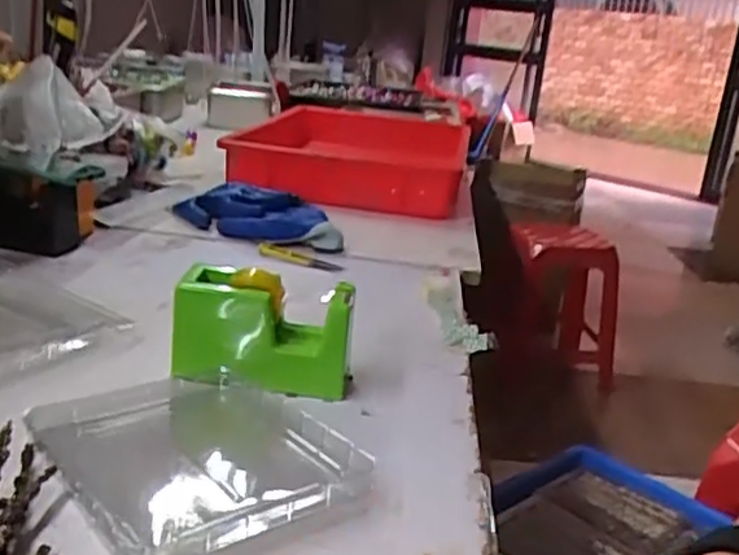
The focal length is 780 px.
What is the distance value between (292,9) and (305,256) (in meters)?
1.176

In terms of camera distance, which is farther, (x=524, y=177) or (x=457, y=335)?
(x=524, y=177)

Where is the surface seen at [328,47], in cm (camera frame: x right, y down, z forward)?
(-11.4, -64.0, 217.4)

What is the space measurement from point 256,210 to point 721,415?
5.239ft

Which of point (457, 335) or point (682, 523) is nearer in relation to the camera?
point (457, 335)

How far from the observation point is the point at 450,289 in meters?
0.812

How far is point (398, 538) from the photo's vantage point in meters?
0.432

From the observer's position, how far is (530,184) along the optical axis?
261.4 centimetres

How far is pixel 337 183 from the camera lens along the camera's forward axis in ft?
3.586

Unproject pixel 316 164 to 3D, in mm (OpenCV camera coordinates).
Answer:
(-73, -157, 1083)

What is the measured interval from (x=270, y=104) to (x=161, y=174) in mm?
619

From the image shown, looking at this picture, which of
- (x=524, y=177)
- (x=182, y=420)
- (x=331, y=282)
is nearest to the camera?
(x=182, y=420)

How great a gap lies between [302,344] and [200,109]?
1.221 m

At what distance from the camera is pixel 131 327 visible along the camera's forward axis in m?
0.632

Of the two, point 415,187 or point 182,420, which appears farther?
point 415,187

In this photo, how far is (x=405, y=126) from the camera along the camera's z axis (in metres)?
1.553

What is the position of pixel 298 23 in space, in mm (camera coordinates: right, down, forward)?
(-178, -638, 1965)

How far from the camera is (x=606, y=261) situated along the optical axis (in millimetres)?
2337

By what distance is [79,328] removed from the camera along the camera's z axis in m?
0.622

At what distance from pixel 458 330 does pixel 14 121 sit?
0.614 metres

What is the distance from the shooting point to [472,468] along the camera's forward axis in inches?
19.82

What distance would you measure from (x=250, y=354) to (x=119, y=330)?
0.396ft

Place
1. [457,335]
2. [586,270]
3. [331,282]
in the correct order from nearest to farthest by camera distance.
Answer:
[457,335], [331,282], [586,270]
